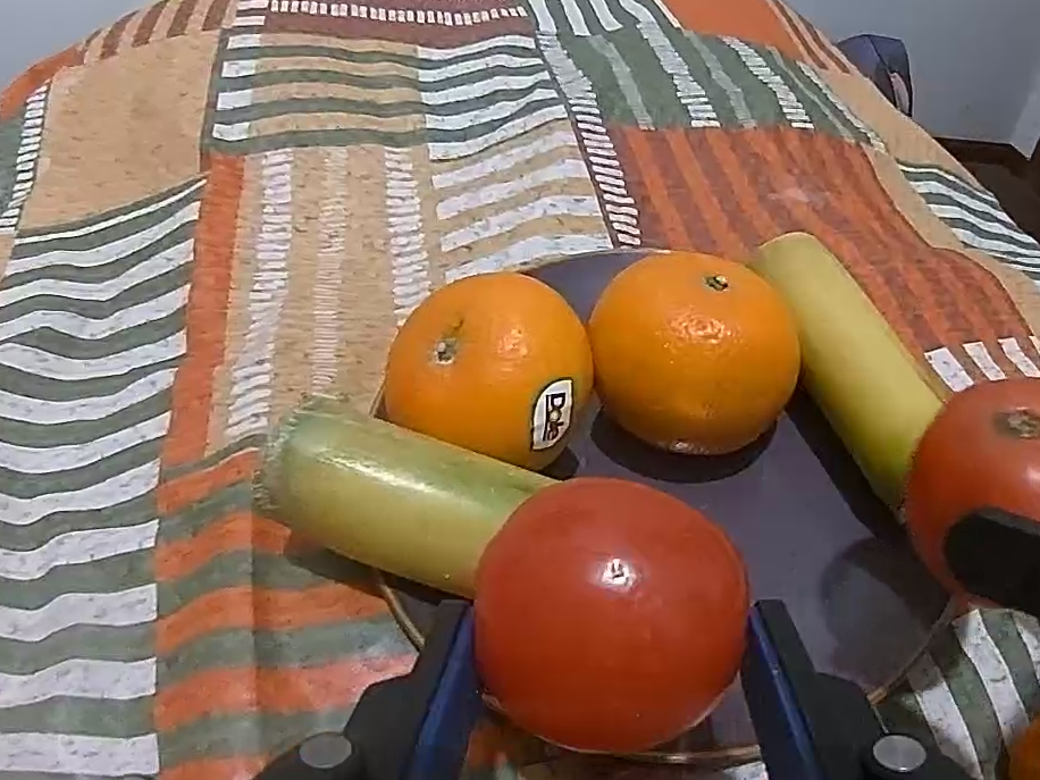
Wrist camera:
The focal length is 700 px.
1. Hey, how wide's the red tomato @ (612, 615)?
About 0.043 meters.
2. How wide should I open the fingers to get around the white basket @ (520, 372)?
I don't see any white basket in this image.
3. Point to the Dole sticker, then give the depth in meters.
(552, 416), 0.188 meters
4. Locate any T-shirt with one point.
I can't see the T-shirt here.
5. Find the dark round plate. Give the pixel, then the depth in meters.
(796, 494), 0.225 meters
